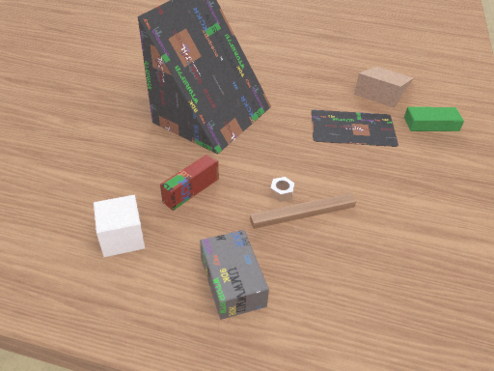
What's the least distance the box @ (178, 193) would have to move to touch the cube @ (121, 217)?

Approx. 2.6 cm.

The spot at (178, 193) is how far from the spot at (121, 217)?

Approx. 5.7 cm.

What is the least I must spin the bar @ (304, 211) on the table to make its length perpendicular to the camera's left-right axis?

Approx. 71°.

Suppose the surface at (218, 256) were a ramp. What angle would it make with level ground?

Approx. 0°.

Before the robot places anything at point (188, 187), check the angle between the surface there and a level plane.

Approx. 90°.

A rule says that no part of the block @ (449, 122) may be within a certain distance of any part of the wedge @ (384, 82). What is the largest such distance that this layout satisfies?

Approx. 1.9 cm.

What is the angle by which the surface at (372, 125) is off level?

Approx. 0°.

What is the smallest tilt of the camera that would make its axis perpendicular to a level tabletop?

Approx. 45°.

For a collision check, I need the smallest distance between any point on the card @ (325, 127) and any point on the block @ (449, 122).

Approx. 1.4 cm.

